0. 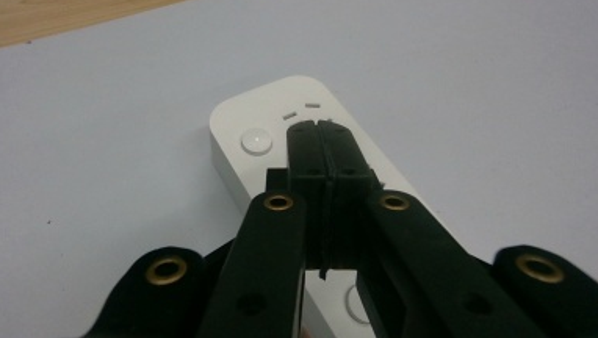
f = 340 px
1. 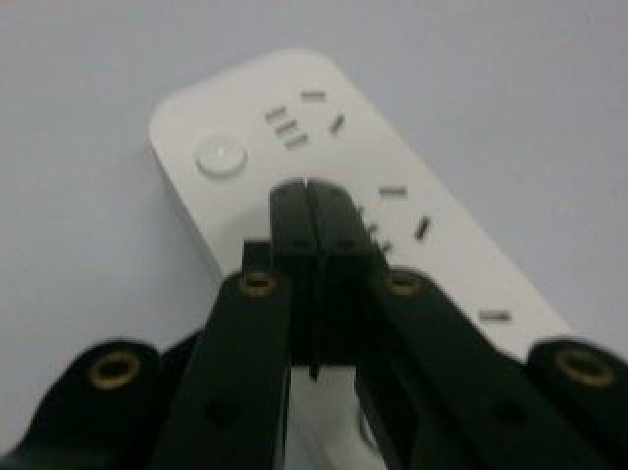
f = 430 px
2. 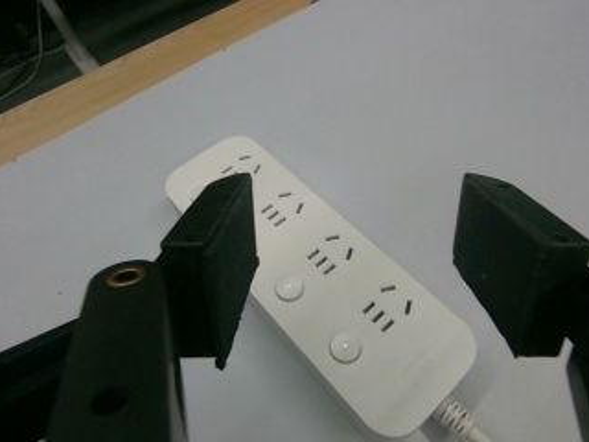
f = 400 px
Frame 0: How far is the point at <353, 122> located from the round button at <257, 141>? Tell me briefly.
Roughly 5.1 cm in a straight line.
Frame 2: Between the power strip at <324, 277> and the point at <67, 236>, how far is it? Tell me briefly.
About 18.7 cm, straight-line.
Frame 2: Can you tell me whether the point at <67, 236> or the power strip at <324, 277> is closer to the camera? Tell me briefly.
The power strip at <324, 277> is in front.
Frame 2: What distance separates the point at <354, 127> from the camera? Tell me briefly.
The depth is 31.3 cm.
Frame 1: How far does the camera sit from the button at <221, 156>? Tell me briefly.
It's roughly 12.5 cm from the lens.
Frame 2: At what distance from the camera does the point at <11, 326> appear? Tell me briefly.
About 25.2 cm.
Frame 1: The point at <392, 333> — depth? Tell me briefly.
I'd estimate 6.8 cm.
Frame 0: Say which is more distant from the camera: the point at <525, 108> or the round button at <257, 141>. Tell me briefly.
That's the point at <525, 108>.
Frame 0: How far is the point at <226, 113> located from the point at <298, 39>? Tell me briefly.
Just about 11.5 cm.
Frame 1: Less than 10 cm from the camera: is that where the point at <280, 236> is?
Yes.
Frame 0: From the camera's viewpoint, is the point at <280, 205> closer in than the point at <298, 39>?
Yes.
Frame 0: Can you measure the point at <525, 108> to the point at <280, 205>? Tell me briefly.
Best guess: 23.4 cm.
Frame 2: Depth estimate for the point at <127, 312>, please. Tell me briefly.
Roughly 6.8 cm.
